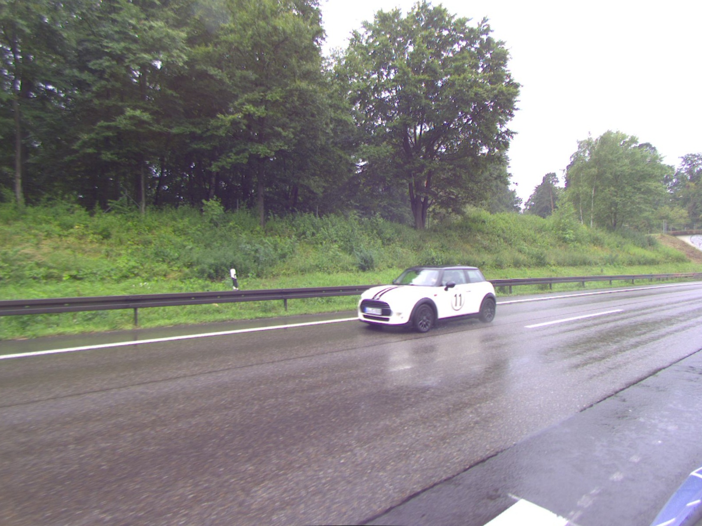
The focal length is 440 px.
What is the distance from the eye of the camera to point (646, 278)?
3209cm

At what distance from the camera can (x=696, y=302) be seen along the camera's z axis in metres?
16.3

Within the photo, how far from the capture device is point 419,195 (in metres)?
29.2

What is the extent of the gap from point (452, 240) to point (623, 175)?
1344 inches

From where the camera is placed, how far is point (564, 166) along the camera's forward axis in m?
46.7

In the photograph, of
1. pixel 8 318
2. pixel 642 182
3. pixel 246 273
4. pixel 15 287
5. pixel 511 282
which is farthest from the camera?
pixel 642 182

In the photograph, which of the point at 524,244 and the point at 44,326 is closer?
the point at 44,326

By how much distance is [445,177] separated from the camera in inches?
1193

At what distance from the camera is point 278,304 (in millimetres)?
13012

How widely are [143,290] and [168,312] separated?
134 centimetres

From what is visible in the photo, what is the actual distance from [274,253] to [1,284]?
8.28m

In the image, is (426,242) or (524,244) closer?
(426,242)

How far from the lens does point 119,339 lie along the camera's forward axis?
10036mm

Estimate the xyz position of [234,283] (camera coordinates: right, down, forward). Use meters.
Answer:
(-3.77, 0.65, 14.09)

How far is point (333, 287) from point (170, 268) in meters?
5.23

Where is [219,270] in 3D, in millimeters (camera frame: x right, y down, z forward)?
(-4385, 238, 14513)

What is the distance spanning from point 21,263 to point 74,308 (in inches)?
138

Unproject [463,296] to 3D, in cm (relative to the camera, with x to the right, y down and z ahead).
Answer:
(260, 75, 1010)

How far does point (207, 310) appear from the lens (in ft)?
39.6

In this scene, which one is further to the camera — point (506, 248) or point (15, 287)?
point (506, 248)

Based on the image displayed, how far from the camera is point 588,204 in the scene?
4742 centimetres

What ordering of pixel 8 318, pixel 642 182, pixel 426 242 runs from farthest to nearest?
pixel 642 182 > pixel 426 242 > pixel 8 318

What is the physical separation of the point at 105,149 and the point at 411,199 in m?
18.6
